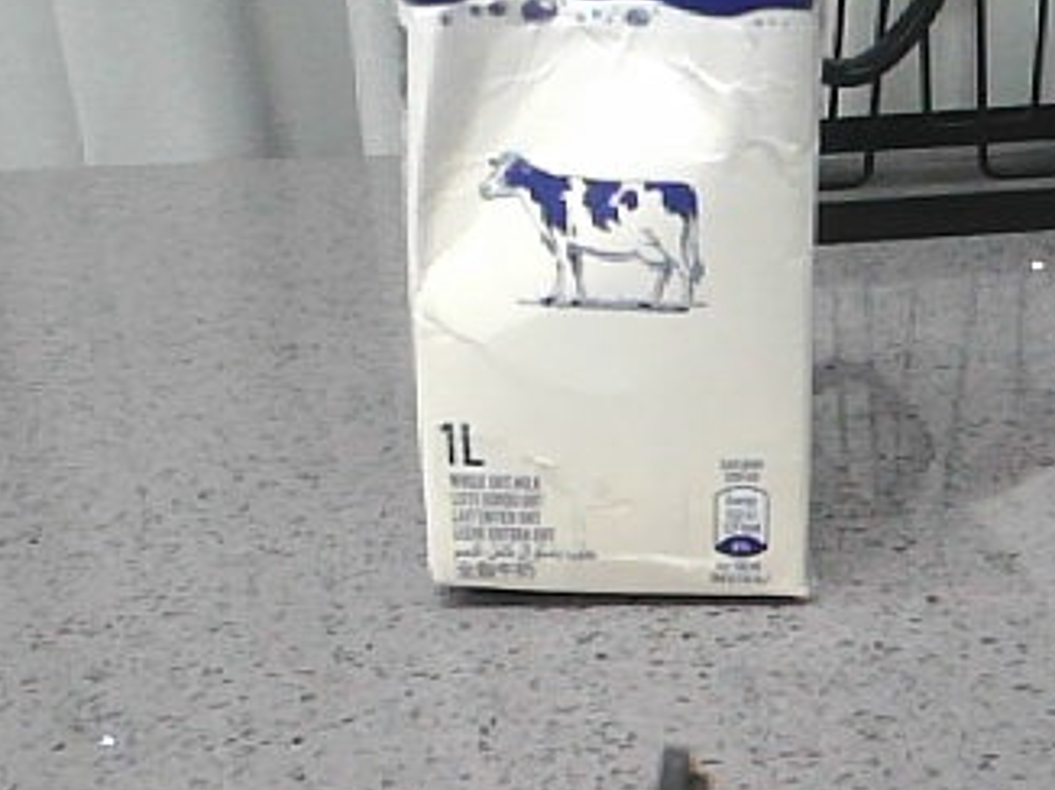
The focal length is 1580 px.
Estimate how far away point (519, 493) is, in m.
0.30
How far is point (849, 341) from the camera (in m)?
0.45
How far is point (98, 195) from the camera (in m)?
0.65
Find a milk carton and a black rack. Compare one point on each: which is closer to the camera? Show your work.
Milk carton: pixel (606, 4), depth: about 26.2 cm
Black rack: pixel (972, 160), depth: about 62.8 cm
Depths: 26.2 < 62.8
Answer: milk carton
